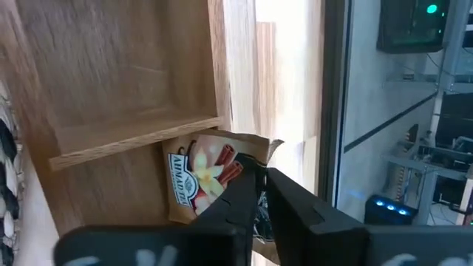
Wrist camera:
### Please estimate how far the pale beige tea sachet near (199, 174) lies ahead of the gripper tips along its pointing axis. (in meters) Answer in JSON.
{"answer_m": 0.010}

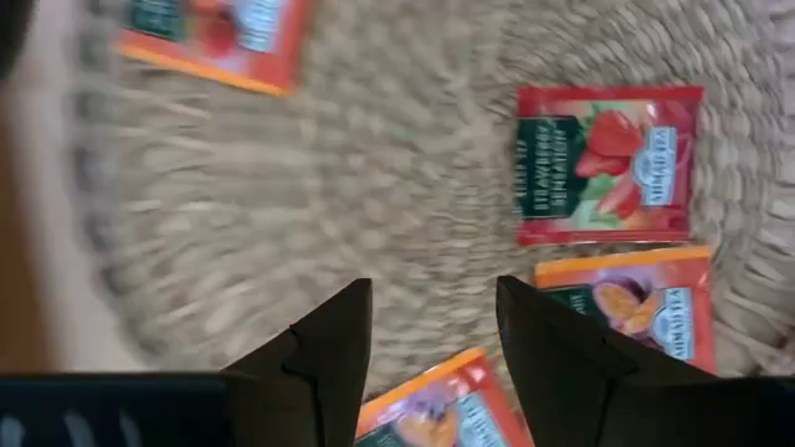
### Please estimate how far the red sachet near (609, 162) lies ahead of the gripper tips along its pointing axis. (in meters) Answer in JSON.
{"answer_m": 0.070}

